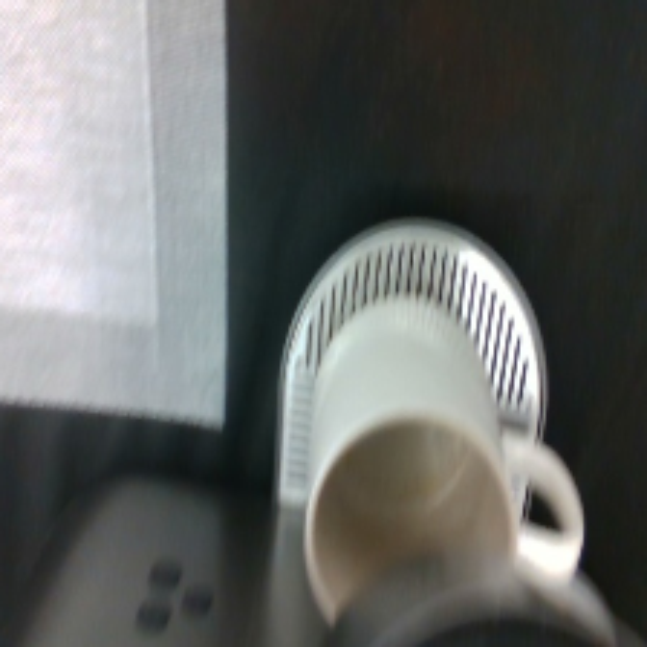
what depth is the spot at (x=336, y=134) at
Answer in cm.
38.4cm.
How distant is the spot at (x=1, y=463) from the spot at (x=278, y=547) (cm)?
18.8cm.
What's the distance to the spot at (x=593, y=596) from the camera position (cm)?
44.6cm.
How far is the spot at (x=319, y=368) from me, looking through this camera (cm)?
39.0cm.
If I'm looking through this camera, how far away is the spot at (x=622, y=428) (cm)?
42.1cm.
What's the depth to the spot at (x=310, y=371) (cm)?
39.7cm.
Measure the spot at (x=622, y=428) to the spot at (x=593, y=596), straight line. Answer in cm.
7.6cm.
